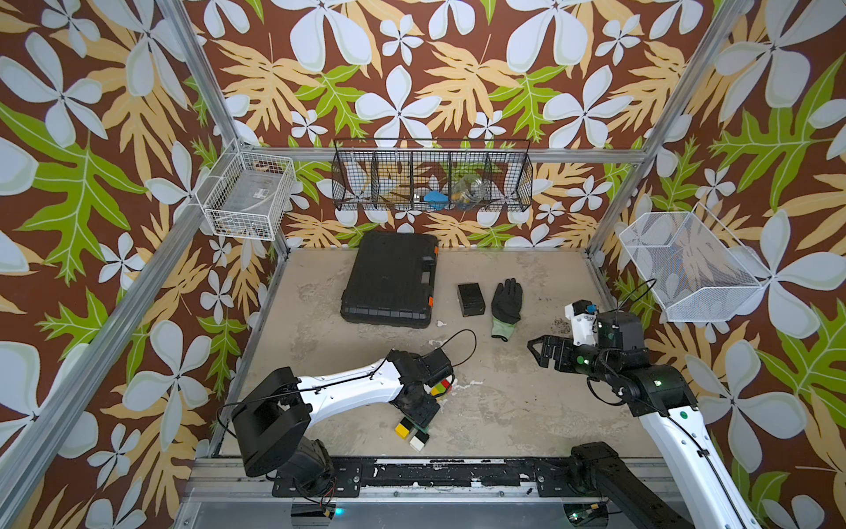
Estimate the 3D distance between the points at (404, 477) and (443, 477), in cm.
9.3
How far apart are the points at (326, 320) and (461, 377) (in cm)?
46.1
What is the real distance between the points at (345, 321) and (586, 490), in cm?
75.2
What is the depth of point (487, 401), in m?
0.876
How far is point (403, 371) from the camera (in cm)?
58.8
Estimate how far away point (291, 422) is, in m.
0.418
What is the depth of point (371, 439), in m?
0.815
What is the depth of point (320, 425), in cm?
82.9
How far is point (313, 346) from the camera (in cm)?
97.3
